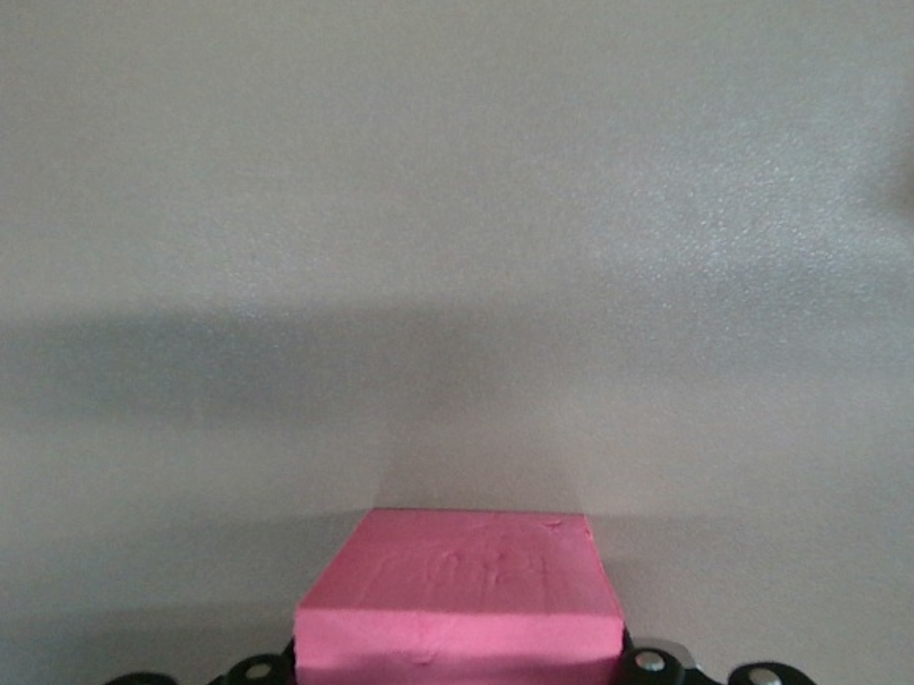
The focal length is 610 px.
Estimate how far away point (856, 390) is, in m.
0.161
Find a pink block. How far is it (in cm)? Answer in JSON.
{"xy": [458, 635], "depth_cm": 10.8}
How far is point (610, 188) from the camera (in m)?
0.156
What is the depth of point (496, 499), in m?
0.168
